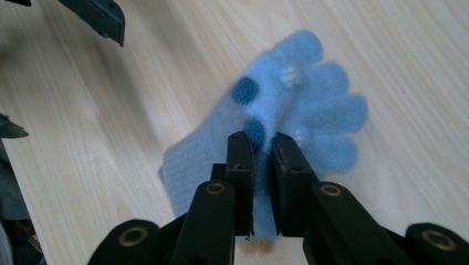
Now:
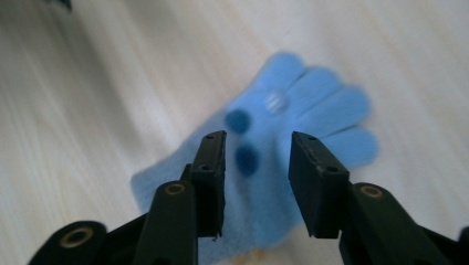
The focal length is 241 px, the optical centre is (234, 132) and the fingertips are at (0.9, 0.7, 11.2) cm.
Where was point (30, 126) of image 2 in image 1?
[75, 125]
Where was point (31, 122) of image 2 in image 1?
[75, 121]
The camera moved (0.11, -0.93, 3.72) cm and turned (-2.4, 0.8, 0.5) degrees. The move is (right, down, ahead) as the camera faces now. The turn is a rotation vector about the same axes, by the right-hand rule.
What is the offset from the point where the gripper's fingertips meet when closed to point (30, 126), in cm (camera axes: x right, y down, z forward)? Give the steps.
Match in image 1: (75, 125)
Lens distortion: small
With the camera's turn undone = (75, 125) rotated by (2.4, -0.8, -0.5) degrees = (70, 116)
Disparity in x = 70 - 30 = 40 px
Pixels from centre = 70 - 234 = -164 px
Depth = (focal length * move right - pixels from centre * move ahead) / disparity = (241 * 0.11 - (-164) * 3.72) / 40 = (26.51 - (-610.08)) / 40 = 636.59 / 40 = 15.9 cm
Right of the camera = (x - centre x) * depth / focal length = (30 - 234) * 15.9 / 241 = -13.5 cm
Down from the camera = (y - centre y) * depth / focal length = (126 - 132) * 15.9 / 241 = -0.4 cm
From the fingertips = (right, down, depth) - fingertips = (-13.5, -0.4, 15.9) - (0.9, 0.7, 11.2) = (-14.4, -1.1, 4.7) cm
Between the fingers? no
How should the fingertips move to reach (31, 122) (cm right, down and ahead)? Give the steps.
Match in image 1: (75, 121)
Lens distortion: small
With the camera's turn undone = (75, 121) rotated by (2.4, -0.8, -0.5) degrees = (70, 112)
Disparity in x = 70 - 31 = 39 px
Pixels from centre = 70 - 234 = -164 px
Depth = (focal length * move right - pixels from centre * move ahead) / disparity = (241 * 0.11 - (-164) * 3.72) / 39 = (26.51 - (-610.08)) / 39 = 636.59 / 39 = 16.3 cm
Right of the camera = (x - centre x) * depth / focal length = (31 - 234) * 16.3 / 241 = -13.7 cm
Down from the camera = (y - centre y) * depth / focal length = (122 - 132) * 16.3 / 241 = -0.7 cm
From the fingertips = (right, down, depth) - fingertips = (-13.7, -0.7, 16.3) - (0.9, 0.7, 11.2) = (-14.6, -1.4, 5.1) cm
Between the fingers? no
